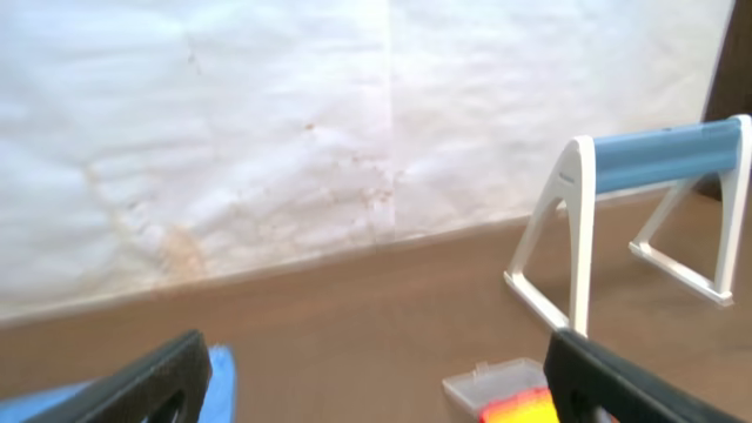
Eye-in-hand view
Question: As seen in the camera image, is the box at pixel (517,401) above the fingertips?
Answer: No.

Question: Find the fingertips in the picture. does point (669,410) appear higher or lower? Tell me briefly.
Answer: Point (669,410) is lower in the picture.

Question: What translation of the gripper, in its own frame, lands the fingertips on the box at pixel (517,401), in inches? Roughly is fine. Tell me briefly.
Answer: Looks like 6 in to the right, 11 in down and 8 in forward.

